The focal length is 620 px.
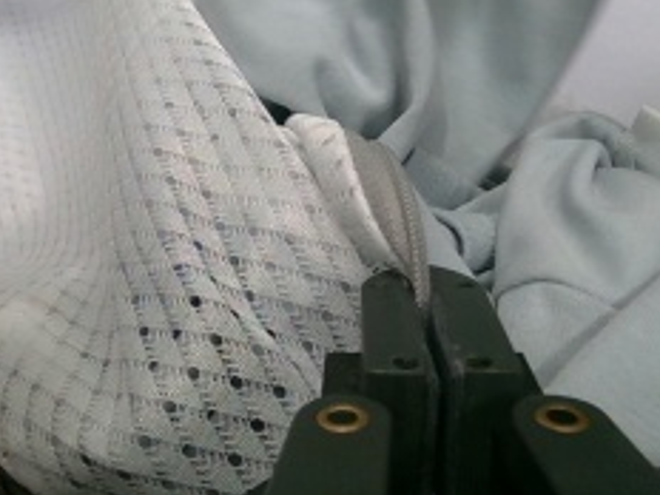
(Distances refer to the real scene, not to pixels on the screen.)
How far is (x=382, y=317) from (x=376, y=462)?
31 mm

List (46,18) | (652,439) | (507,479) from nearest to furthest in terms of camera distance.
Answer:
(507,479)
(652,439)
(46,18)

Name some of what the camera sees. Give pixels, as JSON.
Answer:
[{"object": "mesh cloth", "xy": [103, 254]}]

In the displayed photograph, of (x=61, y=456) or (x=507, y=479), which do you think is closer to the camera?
(x=507, y=479)

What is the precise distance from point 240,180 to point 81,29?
0.170 m

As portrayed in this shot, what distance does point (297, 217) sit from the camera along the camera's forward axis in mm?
117

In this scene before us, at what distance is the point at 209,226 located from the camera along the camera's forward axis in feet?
0.385

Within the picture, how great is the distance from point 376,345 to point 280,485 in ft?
0.089

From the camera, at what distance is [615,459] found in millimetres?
59

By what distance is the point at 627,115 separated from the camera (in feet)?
0.801

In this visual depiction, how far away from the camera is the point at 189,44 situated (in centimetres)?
13.9

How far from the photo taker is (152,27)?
146 mm

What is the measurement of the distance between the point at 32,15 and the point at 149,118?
0.169m

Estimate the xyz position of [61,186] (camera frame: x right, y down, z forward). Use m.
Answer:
(-0.091, -0.020, 0.214)

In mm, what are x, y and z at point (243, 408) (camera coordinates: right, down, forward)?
(-15, 29, 110)

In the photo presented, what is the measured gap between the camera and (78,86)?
23.9 centimetres

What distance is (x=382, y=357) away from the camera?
0.078m

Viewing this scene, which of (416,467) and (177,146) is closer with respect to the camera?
(416,467)
